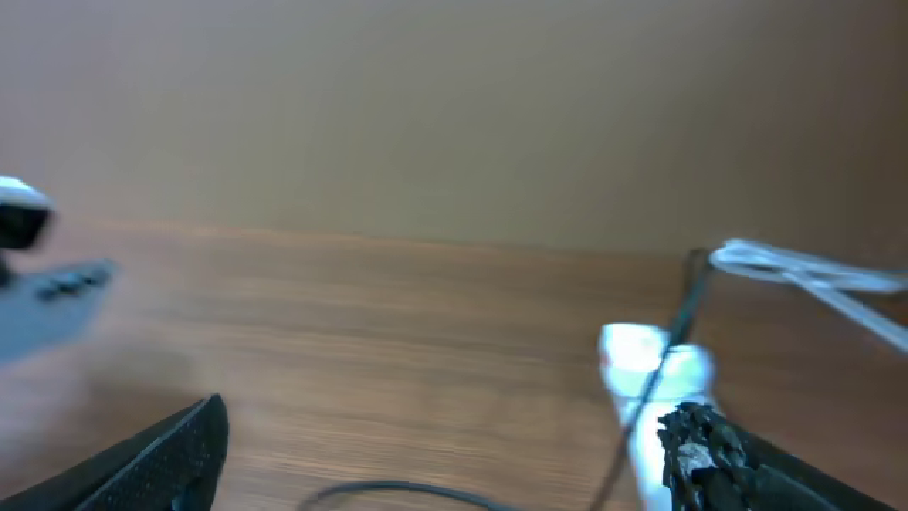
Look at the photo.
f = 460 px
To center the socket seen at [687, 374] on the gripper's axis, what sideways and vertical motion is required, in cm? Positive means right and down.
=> 17.0, 14.4
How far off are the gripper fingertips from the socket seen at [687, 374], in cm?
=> 29.5
